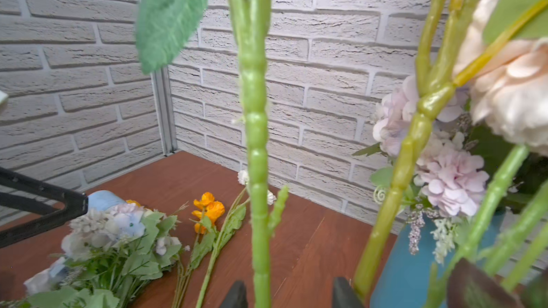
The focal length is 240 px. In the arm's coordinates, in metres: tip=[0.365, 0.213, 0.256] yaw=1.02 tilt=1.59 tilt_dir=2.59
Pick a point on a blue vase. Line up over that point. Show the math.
Blue vase: pixel (399, 294)
Going straight down, the gripper lands: below the picture
Offset right in the picture ≈ 0.146 m
Offset up in the picture ≈ 0.127 m
Picture right, in the arm's axes = (cos(yaw), sin(yaw)) = (cos(1.02), sin(1.02)) = (0.523, 0.852)
Picture up, in the arm's axes = (-sin(yaw), cos(yaw)) = (-0.852, 0.523)
Move = offset right · picture right + offset up · picture up = 0.146 · (0.523, 0.852) + 0.127 · (-0.852, 0.523) = (-0.032, 0.191) m
Goal = tip + move = (0.365, 0.213) + (-0.032, 0.191) = (0.333, 0.404) m
Length of the move = √((-0.032)² + 0.191²) = 0.194 m
Lined up already (within 0.02 m)? 0.194 ≥ 0.02, so no
